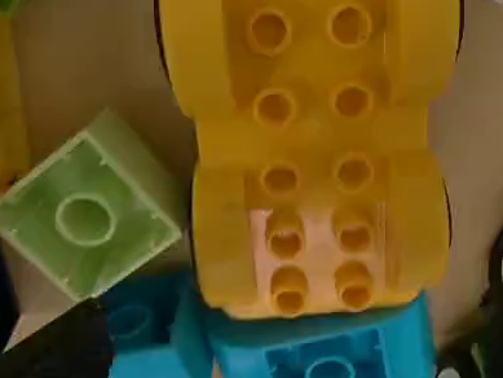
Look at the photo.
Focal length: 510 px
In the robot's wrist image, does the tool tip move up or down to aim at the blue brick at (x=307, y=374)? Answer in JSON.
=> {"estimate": "down"}
